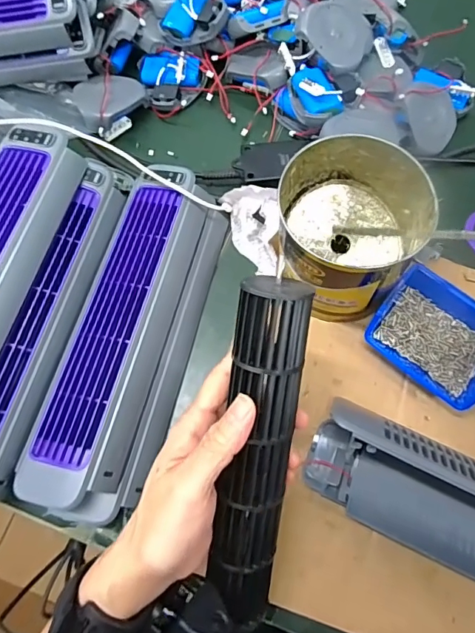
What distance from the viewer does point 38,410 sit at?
40.0 cm

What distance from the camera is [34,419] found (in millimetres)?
398

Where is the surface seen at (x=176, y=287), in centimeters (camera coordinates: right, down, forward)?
(-5.2, -3.0, 42.2)

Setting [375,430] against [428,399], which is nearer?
[375,430]

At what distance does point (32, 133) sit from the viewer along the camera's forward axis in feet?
1.333

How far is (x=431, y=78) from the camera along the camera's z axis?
1.586ft

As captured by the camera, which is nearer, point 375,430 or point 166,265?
point 375,430

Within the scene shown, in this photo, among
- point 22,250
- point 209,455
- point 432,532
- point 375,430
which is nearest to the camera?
point 209,455

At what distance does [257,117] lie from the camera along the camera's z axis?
19.42 inches

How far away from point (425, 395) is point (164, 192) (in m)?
0.305

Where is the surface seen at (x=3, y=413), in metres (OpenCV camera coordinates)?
(-0.176, 0.070, 0.384)

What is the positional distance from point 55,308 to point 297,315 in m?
0.236

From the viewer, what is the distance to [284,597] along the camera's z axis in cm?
38.0

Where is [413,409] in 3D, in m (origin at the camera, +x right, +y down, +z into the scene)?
(0.159, 0.080, 0.408)

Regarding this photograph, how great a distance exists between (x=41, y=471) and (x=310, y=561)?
0.221 m

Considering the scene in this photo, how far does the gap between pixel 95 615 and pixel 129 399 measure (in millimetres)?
145

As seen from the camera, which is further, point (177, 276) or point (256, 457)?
point (177, 276)

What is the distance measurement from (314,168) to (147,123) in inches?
9.30

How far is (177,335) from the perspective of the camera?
42.2cm

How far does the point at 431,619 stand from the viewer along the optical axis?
368 mm

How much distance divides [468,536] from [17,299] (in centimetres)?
43.5

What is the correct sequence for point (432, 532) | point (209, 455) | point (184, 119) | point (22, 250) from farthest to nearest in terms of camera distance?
point (184, 119) > point (432, 532) > point (22, 250) > point (209, 455)

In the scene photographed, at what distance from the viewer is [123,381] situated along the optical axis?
15.14 inches
